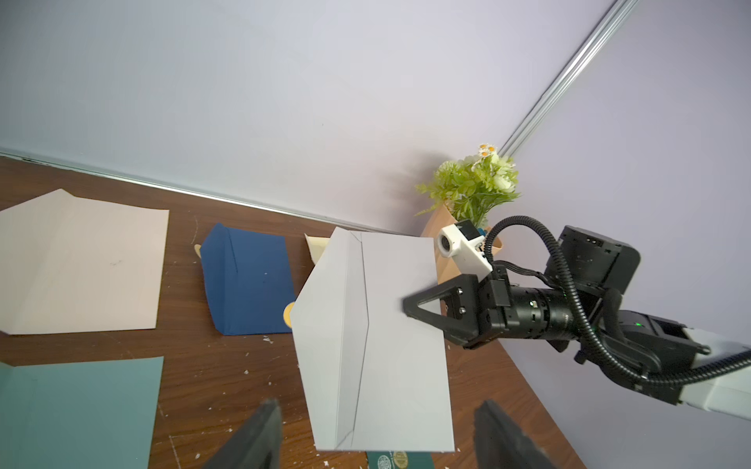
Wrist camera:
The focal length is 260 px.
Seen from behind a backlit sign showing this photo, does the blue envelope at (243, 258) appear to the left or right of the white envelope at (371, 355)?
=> right
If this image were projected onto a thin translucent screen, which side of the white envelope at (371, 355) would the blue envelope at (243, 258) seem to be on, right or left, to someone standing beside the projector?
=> left
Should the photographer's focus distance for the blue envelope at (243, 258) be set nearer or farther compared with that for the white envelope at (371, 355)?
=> farther
